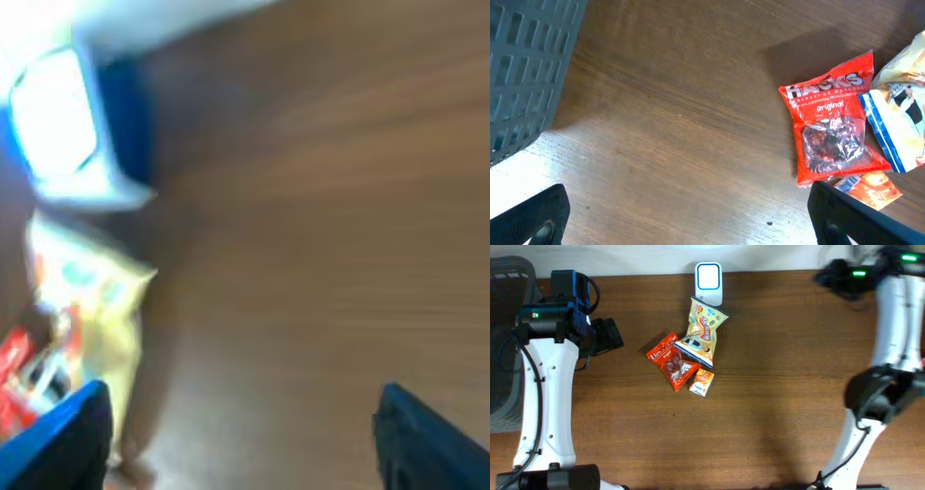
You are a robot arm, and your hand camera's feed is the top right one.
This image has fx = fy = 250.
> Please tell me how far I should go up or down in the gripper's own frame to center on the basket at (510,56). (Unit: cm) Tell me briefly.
The basket at (510,56) is 2.0 cm up.
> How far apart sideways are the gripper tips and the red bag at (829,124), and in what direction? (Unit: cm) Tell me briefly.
Estimate: 17.4 cm right.
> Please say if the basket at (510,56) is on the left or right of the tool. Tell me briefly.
Hmm, left.
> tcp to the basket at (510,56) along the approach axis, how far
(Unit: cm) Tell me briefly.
Looks like 14.0 cm.
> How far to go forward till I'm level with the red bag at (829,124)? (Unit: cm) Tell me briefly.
The red bag at (829,124) is 19.5 cm ahead.
